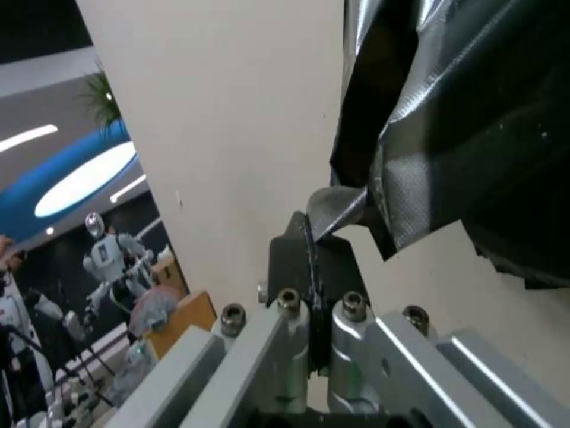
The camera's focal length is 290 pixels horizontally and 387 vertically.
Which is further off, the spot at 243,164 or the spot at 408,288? the spot at 243,164
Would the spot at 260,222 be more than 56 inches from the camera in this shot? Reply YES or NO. NO
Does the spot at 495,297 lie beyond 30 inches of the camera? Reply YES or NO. NO
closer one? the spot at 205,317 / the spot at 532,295 the spot at 532,295
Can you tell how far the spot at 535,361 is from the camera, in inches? 15 inches
